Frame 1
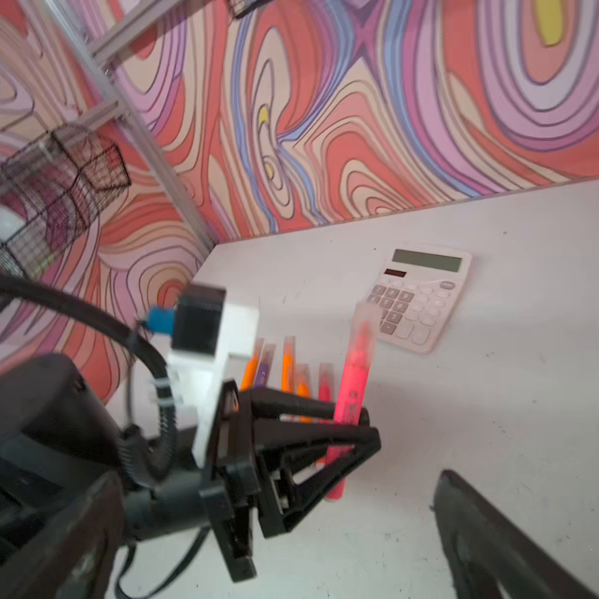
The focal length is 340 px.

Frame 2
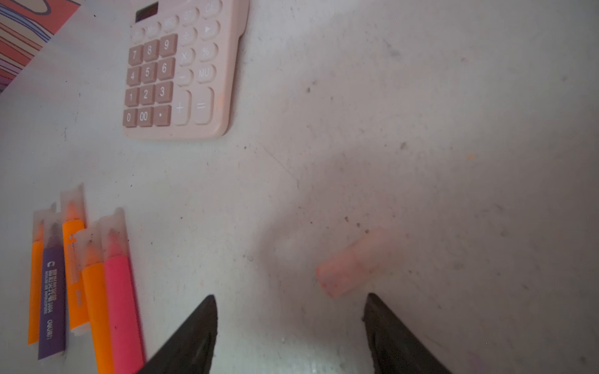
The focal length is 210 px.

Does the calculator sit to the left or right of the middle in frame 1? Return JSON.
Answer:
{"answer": "right"}
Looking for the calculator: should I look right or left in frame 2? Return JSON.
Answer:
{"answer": "left"}
